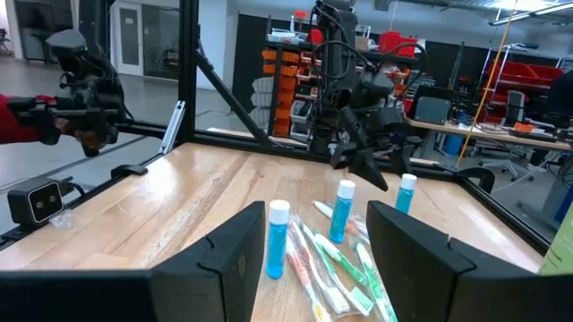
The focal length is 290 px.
> From the wrist camera's view, if the gripper slides right, is it moving toward or away from the white lid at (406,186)?
(A) toward
(B) away from
A
> Suppose the picture is mirrored left-to-right. Is the white cap at (279,205) then to the left or right of the white lid?
(A) right
(B) left
A
